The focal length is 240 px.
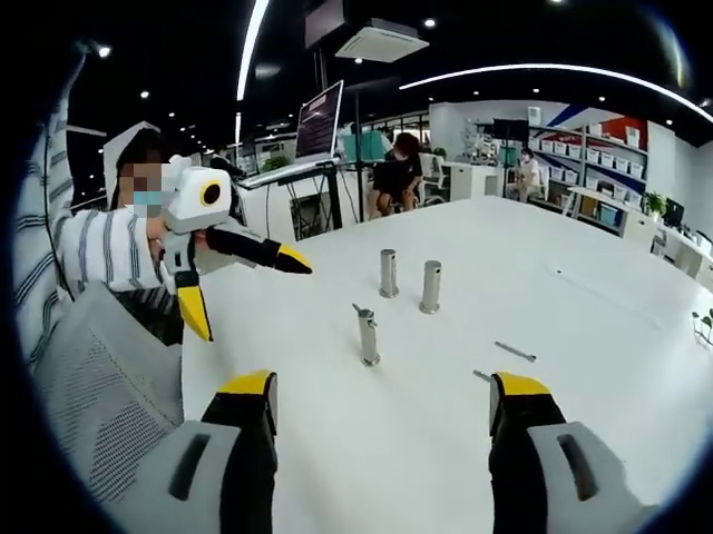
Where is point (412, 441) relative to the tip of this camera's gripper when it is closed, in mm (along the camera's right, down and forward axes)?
(28, 70, 23)

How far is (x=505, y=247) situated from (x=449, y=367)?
1.163 ft

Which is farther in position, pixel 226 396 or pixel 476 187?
pixel 476 187

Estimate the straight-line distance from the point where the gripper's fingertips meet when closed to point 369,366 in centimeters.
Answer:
10.2

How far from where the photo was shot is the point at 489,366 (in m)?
0.203

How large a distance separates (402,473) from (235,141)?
5.755 metres

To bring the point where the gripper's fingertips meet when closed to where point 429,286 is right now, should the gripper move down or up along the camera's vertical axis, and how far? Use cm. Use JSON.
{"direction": "up", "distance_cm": 4.5}

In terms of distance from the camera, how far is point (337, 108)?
52.9 cm

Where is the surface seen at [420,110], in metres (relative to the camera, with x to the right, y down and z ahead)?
(1.261, -4.175, 4.955)

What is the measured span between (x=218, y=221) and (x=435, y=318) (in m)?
0.281

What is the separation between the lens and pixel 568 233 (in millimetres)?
533

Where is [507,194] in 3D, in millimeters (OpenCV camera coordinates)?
(2342, -1355, 3433)

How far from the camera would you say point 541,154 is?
3.616 m

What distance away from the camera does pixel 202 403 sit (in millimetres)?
169

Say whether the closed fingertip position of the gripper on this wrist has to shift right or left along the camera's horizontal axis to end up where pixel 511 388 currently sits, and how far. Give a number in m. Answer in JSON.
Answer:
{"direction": "right", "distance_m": 0.080}

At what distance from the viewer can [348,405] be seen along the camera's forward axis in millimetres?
183

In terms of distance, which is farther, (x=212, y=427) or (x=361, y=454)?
(x=361, y=454)

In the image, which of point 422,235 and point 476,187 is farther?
point 476,187

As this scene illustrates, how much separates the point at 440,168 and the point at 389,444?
374.8 cm

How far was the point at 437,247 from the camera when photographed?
0.464 m

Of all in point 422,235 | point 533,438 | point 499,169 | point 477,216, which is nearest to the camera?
point 533,438

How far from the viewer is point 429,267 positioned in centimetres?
26.2

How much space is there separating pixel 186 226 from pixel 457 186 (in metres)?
3.597

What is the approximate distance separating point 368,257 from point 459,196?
10.780 feet

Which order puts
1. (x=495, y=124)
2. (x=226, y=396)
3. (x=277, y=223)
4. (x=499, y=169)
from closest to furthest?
1. (x=226, y=396)
2. (x=277, y=223)
3. (x=495, y=124)
4. (x=499, y=169)

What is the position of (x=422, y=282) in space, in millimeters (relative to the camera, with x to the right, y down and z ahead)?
(78, 14, 354)

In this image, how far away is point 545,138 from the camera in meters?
3.407
